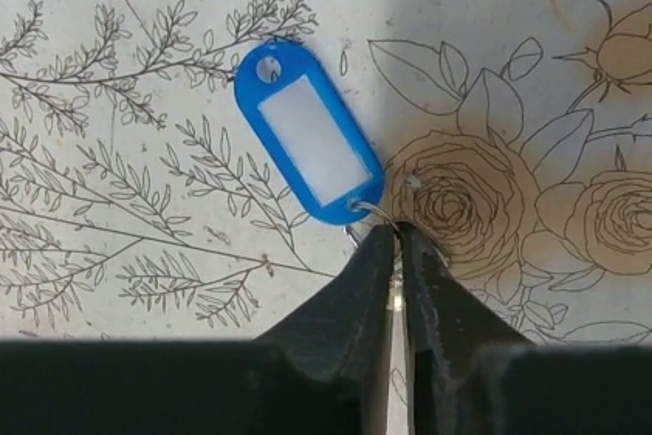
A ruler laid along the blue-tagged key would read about 50 mm.
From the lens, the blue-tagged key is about 152 mm away.
